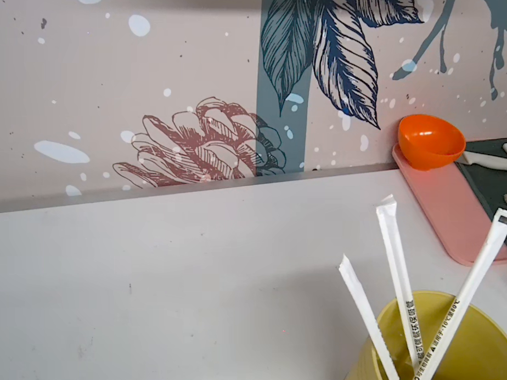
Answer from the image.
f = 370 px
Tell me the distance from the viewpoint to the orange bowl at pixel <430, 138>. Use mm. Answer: 659mm
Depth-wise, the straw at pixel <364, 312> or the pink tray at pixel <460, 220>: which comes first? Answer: the straw
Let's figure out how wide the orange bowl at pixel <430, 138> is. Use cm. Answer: 12.1cm
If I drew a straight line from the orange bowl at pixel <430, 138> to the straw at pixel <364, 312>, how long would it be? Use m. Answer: 0.507m
